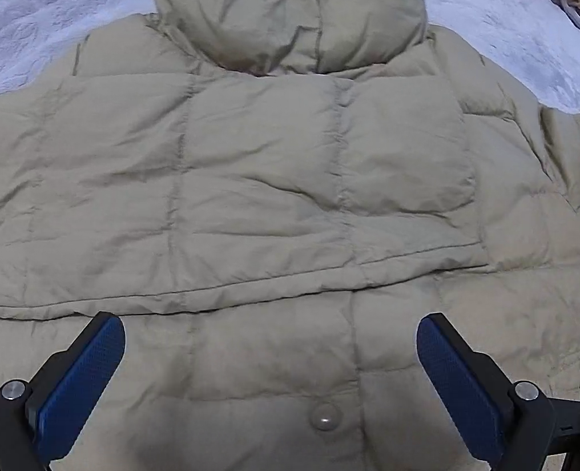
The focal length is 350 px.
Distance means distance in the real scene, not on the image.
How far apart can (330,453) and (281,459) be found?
0.03 metres

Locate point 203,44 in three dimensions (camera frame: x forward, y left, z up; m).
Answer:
(0.228, 0.063, 0.142)

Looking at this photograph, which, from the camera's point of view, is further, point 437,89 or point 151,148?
point 437,89

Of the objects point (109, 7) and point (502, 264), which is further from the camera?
point (109, 7)

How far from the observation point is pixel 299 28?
23.3 centimetres

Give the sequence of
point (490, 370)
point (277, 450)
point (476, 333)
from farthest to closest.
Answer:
1. point (476, 333)
2. point (277, 450)
3. point (490, 370)

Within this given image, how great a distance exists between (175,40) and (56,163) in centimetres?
13.0

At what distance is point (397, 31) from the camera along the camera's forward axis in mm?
236

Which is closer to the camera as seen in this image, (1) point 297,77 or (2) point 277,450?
(2) point 277,450

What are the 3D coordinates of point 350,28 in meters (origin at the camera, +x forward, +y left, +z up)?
(0.232, -0.048, 0.156)

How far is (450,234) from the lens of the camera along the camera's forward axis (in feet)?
0.68

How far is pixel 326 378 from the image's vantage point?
17.3cm

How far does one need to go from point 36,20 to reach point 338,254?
41.6cm

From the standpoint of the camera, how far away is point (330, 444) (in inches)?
6.18

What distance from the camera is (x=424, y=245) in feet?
0.67

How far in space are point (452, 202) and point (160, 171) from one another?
0.19 meters

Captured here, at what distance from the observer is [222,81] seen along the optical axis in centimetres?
22.5

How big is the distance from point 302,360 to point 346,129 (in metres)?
0.14

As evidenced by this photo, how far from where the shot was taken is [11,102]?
0.19m

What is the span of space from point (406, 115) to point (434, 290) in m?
0.12

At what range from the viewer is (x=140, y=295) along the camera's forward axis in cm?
17.9

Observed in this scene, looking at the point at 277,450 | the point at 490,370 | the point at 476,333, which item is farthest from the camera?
the point at 476,333

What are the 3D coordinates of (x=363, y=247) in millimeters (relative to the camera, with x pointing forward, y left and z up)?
(202, -43, -7)
